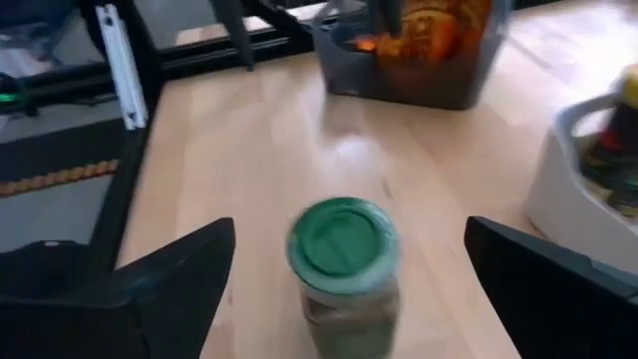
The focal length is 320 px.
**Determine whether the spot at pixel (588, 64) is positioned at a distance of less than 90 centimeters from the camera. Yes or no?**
yes

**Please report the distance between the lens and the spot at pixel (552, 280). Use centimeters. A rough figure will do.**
7 centimeters or so.

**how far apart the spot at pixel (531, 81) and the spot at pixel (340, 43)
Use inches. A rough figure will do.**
approx 9 inches

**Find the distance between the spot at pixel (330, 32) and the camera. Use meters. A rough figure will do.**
Maybe 0.38 meters.

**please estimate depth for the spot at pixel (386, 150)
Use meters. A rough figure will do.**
Approximately 0.32 meters.

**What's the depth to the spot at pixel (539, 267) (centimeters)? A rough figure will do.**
Maybe 8 centimeters.

